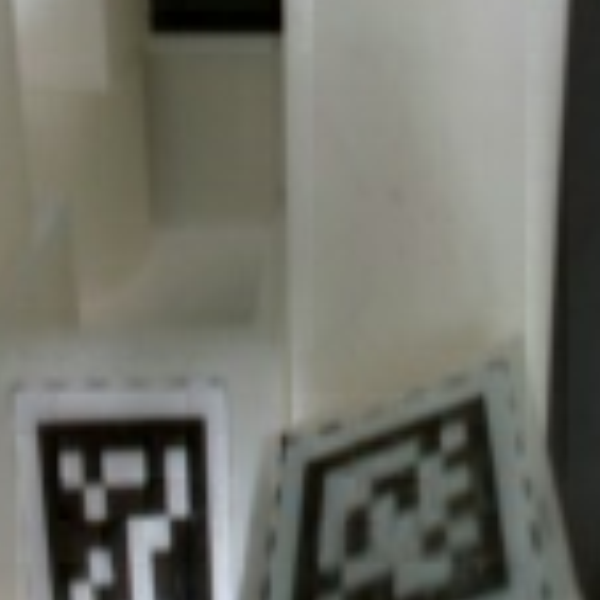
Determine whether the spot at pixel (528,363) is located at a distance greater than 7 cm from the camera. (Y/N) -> Y.
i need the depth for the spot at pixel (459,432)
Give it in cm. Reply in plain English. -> From where the picture was taken, the spot at pixel (459,432) is about 8.8 cm away.
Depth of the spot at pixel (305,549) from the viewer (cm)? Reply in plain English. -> From the lens, the spot at pixel (305,549) is about 8.5 cm away.
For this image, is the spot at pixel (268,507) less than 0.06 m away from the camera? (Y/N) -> N.
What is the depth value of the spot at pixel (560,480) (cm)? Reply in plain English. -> The spot at pixel (560,480) is at a depth of 20.7 cm.
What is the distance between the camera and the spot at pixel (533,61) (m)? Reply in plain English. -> The range from the camera to the spot at pixel (533,61) is 0.089 m.
